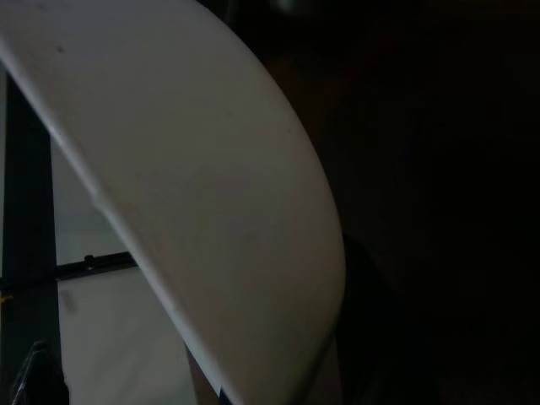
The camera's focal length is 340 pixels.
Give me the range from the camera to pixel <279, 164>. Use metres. The depth of pixel <279, 164> is 0.067 metres.
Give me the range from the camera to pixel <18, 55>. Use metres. The depth of pixel <18, 55> is 0.060 metres.
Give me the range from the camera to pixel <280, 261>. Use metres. The depth of pixel <280, 261> is 0.062 metres.
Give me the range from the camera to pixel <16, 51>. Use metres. The depth of pixel <16, 51> is 0.061 metres.
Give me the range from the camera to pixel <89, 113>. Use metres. The depth of pixel <89, 113> is 0.062 metres.
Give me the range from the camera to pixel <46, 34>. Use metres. The depth of pixel <46, 34> is 0.065 metres.
